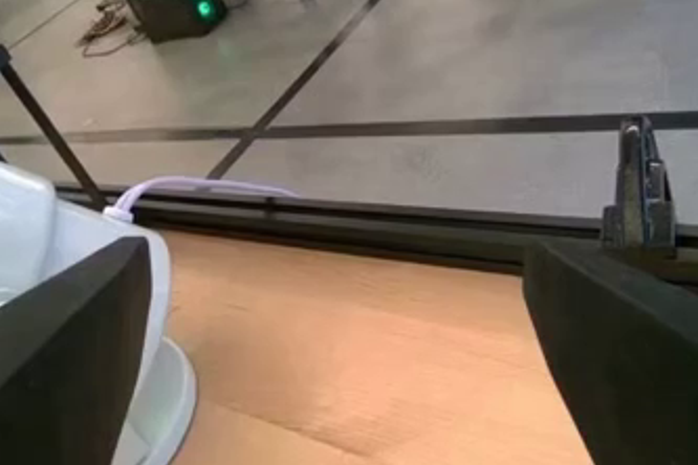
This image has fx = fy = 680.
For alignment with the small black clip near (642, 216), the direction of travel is right.
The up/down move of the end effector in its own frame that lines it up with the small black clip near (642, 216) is 60 millimeters down.
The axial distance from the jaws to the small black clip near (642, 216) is 139 millimeters.
